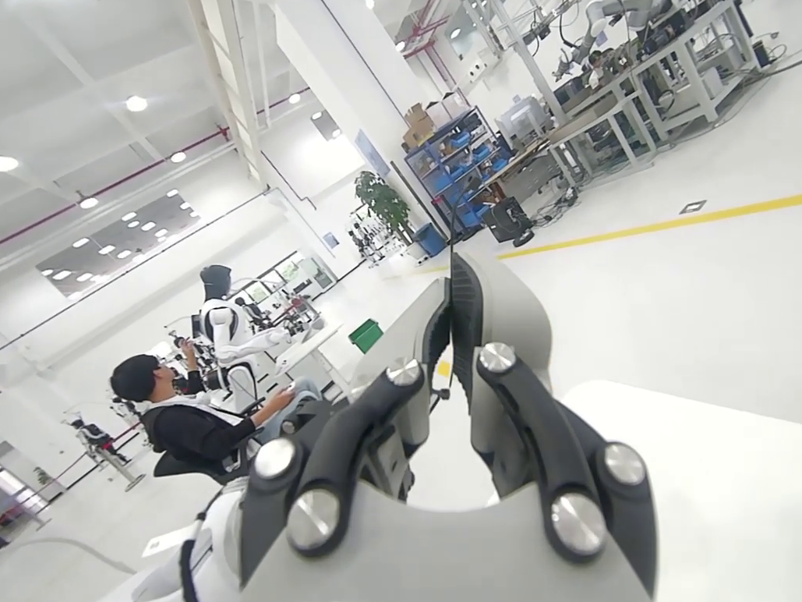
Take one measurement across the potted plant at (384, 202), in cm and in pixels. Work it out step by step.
Physical size ≈ 122.5 cm
Edges: (358, 176), (413, 231)
Apparent size = √((413 - 358)² + (231 - 176)²) = 78 px
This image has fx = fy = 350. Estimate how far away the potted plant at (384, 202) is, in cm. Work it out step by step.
Depth = focal length × physical size / apparent size = 350 × 122.5 / 78 = 549.7 cm
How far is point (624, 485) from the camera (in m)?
0.06
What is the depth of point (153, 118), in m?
5.14
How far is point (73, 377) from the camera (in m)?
4.98
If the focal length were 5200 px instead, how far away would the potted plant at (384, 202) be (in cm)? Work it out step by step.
Depth = focal length × physical size / apparent size = 5200 × 122.5 / 78 = 8166.7 cm
